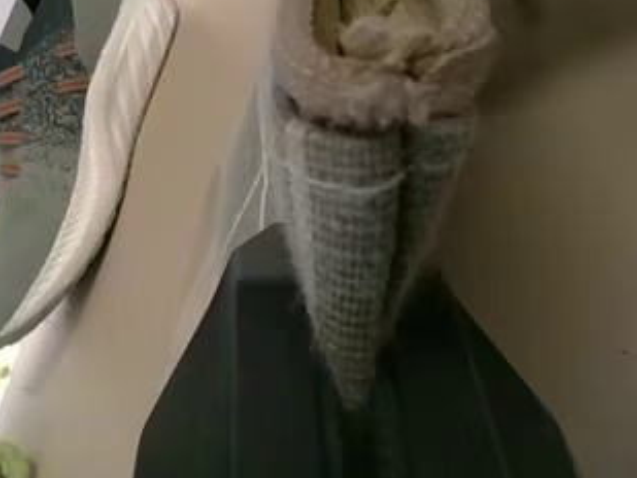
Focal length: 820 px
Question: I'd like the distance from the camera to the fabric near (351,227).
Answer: 63 mm

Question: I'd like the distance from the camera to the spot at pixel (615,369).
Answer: 115 mm

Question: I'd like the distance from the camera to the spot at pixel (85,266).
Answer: 426 mm

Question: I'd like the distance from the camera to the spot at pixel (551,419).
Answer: 68 mm

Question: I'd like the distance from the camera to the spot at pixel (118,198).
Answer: 438 mm

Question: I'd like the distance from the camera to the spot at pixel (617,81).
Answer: 136 mm

